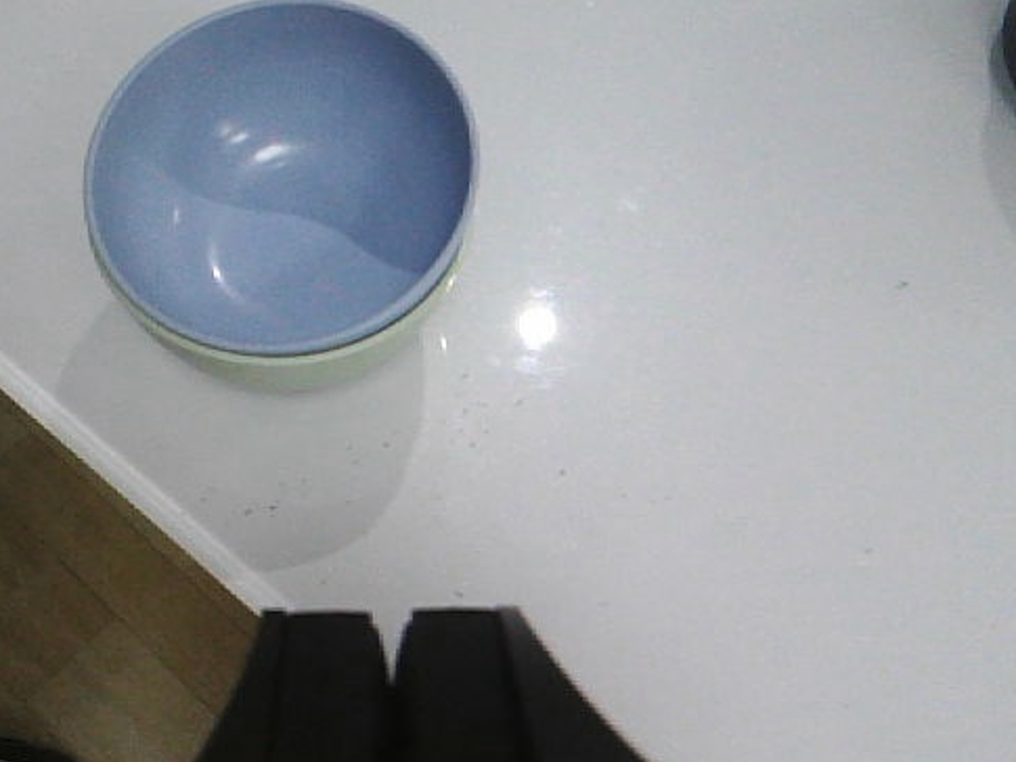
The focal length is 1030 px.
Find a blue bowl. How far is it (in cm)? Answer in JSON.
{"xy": [283, 155], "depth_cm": 41.0}
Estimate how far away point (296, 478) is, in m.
0.377
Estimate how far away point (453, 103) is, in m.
0.360
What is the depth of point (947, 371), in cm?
40.3
